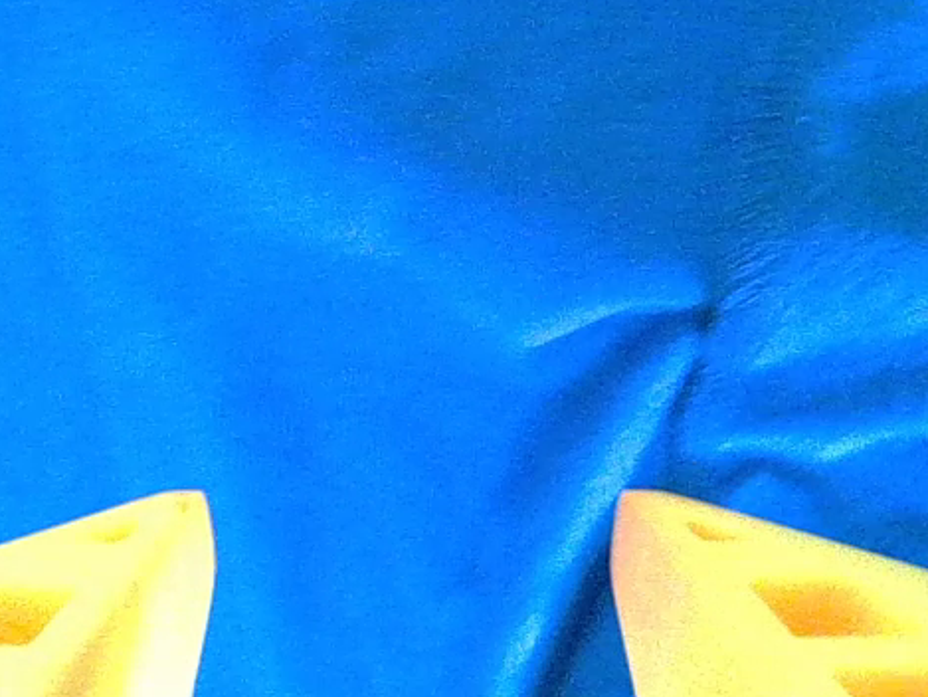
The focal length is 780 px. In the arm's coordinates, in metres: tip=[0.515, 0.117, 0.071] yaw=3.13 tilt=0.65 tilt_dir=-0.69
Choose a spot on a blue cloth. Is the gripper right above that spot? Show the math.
Blue cloth: at (410, 163)
Going straight down, the gripper lands at: (569, 411)
Offset right in the image ≈ -0.033 m
Offset up in the image ≈ 0.047 m
Image right, in the arm's axes = (cos(yaw), sin(yaw)) = (cos(3.13), sin(3.13)) = (-1.000, 0.012)
Image up, in the arm's axes = (-sin(yaw), cos(yaw)) = (-0.012, -1.000)
Move = offset right × image right + offset up × image up = -0.033 × (-1.000, 0.012) + 0.047 × (-0.012, -1.000) = (0.032, -0.047) m
New position = tip + move = (0.515, 0.117) + (0.032, -0.047) = (0.547, 0.070) m
Length of the move = √(0.032² + (-0.047)²) = 0.057 m
Lined up (within 0.02 m)? 0.057 ≥ 0.02, so no
